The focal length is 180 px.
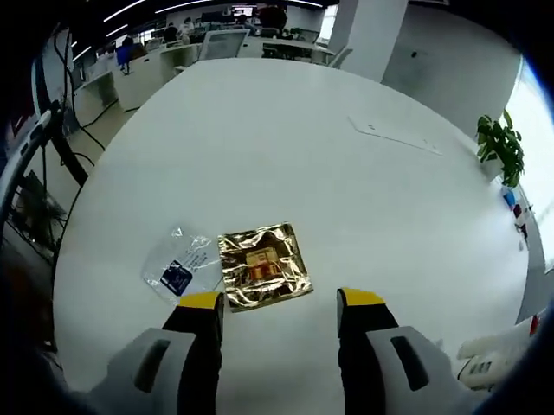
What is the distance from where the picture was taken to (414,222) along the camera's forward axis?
18.7 centimetres

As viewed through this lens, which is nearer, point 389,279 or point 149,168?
point 389,279

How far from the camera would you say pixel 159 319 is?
10.3 cm

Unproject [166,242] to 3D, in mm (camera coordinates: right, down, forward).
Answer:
(-102, 31, 140)

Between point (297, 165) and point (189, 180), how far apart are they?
12.5 centimetres

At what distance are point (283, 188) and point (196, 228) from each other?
96 millimetres

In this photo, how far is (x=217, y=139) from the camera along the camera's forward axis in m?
0.225

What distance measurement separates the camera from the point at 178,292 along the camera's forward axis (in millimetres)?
118

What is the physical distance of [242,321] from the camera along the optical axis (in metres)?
0.115

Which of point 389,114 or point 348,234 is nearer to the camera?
point 348,234

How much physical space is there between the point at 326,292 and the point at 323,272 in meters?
0.017

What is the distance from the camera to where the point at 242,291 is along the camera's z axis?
123 mm

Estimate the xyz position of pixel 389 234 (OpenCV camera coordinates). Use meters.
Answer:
(0.118, 0.029, 0.172)

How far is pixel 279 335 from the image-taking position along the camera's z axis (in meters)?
0.112

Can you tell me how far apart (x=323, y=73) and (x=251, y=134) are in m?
0.536

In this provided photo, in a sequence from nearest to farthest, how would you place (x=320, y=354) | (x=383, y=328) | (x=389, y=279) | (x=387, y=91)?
1. (x=383, y=328)
2. (x=320, y=354)
3. (x=389, y=279)
4. (x=387, y=91)

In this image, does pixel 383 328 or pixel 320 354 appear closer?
pixel 383 328

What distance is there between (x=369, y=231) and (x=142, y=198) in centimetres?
24.7

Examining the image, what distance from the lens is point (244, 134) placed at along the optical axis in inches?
9.29

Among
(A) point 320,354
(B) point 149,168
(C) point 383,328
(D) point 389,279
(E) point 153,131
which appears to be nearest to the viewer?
(C) point 383,328

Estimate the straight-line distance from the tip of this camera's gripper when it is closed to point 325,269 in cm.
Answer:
4.6

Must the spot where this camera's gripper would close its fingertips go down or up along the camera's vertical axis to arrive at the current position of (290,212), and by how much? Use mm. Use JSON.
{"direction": "up", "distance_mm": 46}

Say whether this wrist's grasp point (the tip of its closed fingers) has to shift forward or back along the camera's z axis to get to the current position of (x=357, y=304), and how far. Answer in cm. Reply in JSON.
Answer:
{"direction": "back", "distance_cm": 4.3}

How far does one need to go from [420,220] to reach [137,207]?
342 millimetres

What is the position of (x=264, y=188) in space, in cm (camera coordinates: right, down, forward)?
(-1.6, -2.0, 18.7)

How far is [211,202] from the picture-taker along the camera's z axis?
169 millimetres

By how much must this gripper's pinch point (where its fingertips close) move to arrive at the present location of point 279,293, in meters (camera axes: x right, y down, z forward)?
(0.002, 0.013, 0.002)
